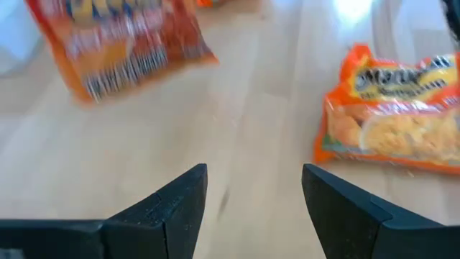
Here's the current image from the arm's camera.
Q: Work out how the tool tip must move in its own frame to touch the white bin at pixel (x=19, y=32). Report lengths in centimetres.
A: Left by 27.6 cm, up by 7.4 cm and forward by 21.6 cm
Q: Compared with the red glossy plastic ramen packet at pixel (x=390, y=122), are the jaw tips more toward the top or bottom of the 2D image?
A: Bottom
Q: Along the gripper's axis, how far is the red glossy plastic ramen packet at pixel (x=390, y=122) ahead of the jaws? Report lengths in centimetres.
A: About 9.3 cm
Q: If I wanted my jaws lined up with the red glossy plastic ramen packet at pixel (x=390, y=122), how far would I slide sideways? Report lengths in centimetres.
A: Right by 12.5 cm
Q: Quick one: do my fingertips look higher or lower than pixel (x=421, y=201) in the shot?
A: Higher
